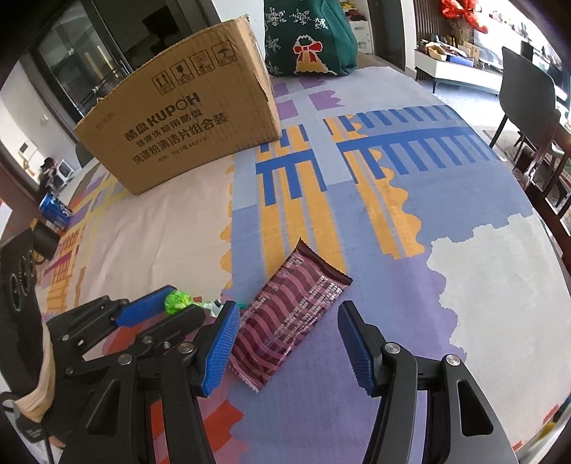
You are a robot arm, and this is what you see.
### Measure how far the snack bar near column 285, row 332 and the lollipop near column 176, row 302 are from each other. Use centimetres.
About 7.8 cm, straight-line.

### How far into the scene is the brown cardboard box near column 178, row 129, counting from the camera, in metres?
0.188 m from the camera.

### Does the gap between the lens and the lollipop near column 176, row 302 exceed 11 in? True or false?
false

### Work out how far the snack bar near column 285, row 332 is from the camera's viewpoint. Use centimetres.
Maybe 12.6 cm.

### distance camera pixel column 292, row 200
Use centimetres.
Roughly 18.1 cm.

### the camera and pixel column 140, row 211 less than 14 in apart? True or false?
true

